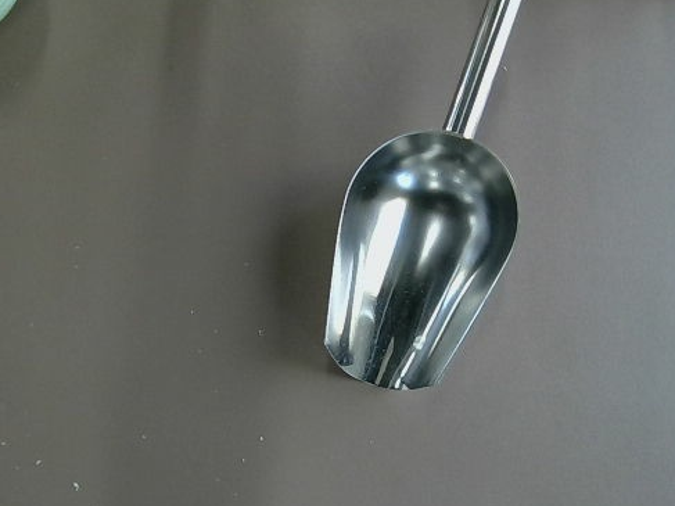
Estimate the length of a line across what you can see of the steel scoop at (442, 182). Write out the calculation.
Real size ~ 8.7 cm
Endpoints: (358, 170), (515, 194)
Size in pixels = sqrt((515 - 358)**2 + (194 - 170)**2) = 159 px
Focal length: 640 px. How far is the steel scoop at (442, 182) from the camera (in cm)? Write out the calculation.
Distance = focal length * real size / size in pixels = 640 * 8.7 / 159 = 35.0 cm
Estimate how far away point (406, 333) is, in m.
0.370
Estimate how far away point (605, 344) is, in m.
0.381
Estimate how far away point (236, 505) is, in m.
0.376
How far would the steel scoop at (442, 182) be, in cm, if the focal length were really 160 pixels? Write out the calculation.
Distance = focal length * real size / size in pixels = 160 * 8.7 / 159 = 8.8 cm
